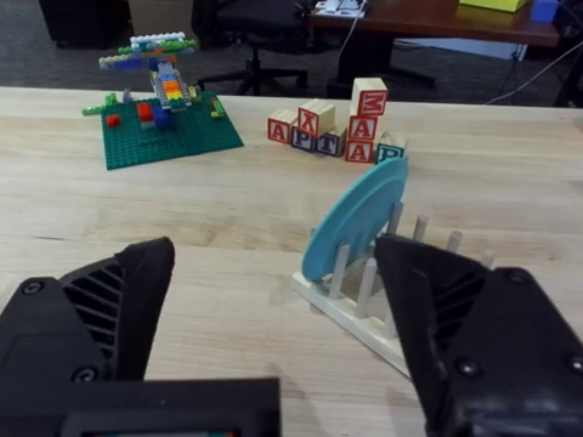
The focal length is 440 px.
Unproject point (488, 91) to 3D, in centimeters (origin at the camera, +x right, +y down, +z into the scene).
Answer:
(111.7, -72.3, 256.6)

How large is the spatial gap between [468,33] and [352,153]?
94.0cm

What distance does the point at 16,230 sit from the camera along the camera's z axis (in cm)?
41.3

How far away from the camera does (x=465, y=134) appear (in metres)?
0.573

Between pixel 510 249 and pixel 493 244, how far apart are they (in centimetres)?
1.5

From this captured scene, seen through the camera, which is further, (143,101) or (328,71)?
(328,71)

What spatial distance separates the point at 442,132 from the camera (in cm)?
57.5

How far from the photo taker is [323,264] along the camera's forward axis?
1.033 feet

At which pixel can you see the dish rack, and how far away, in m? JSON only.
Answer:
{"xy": [360, 308], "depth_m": 0.327}

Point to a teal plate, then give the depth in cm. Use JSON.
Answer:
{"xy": [356, 219], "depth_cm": 30.5}

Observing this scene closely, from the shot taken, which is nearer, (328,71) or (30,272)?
(30,272)

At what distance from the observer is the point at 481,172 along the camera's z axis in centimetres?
50.7

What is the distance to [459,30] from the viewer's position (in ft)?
4.042

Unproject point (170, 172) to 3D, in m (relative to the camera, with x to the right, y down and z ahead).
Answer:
(-0.135, -0.051, 0.489)

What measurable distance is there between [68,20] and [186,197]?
3.095m

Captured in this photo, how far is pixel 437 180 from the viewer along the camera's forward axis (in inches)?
19.45

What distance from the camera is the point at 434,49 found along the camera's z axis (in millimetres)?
3068

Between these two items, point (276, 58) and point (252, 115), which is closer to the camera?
point (252, 115)

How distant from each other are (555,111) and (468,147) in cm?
18.4
